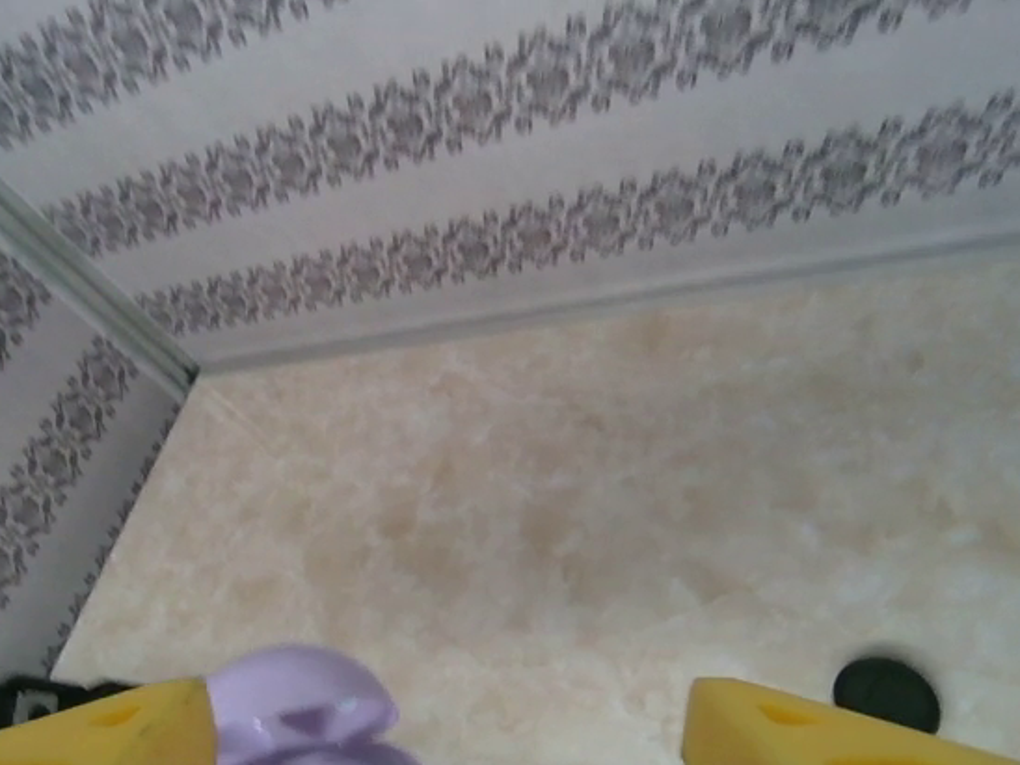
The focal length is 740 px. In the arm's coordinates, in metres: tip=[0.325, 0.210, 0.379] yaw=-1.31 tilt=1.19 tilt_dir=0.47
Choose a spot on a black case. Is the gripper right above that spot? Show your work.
Black case: at (886, 693)
Spot straight below the gripper: below the picture
Offset right in the picture ≈ 0.080 m
Offset up in the picture ≈ 0.104 m
Picture right, in the arm's axes = (cos(yaw), sin(yaw)) = (cos(-1.31), sin(-1.31)) = (0.258, -0.966)
Picture up, in the arm's axes = (-sin(yaw), cos(yaw)) = (0.966, 0.258)
Move = offset right * picture right + offset up * picture up = 0.080 * (0.258, -0.966) + 0.104 * (0.966, 0.258) = (0.121, -0.050) m
New position = tip + move = (0.325, 0.210) + (0.121, -0.050) = (0.446, 0.160) m
Length of the move = sqrt(0.121^2 + (-0.050)^2) = 0.131 m
Lined up (within 0.02 m)? 0.131 >= 0.02, so no
